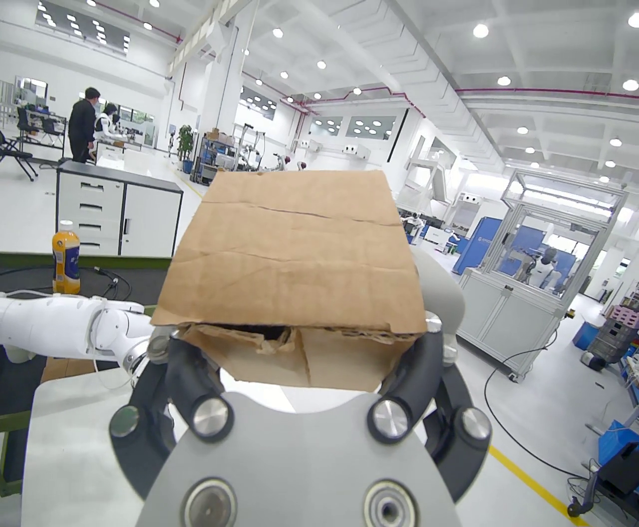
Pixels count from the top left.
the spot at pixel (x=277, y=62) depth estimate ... 19.9 ft
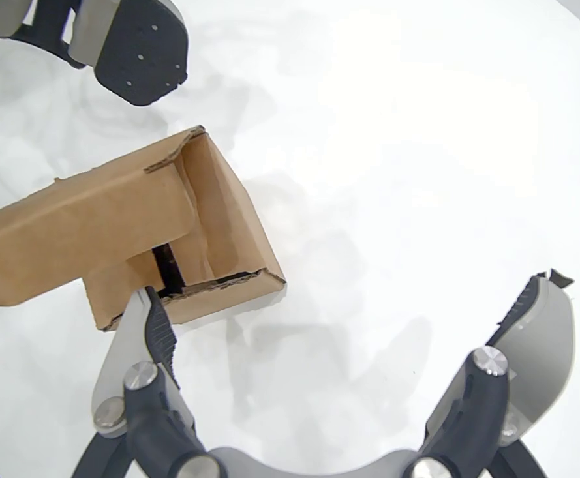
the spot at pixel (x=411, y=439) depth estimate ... 0.6 ft
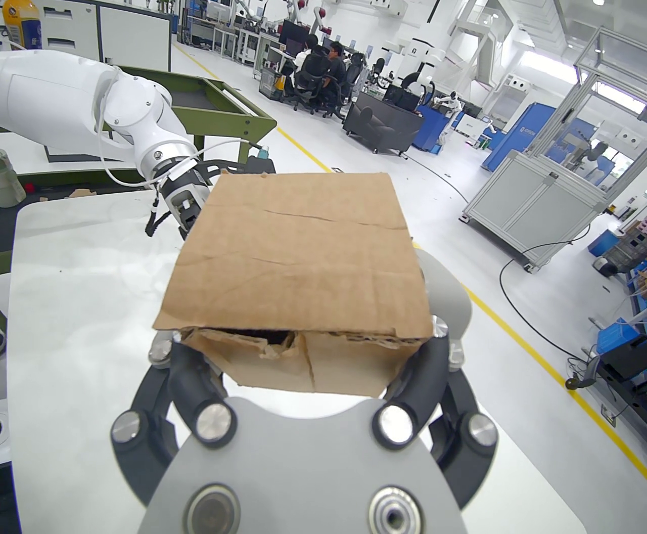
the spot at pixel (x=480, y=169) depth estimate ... 16.9 ft
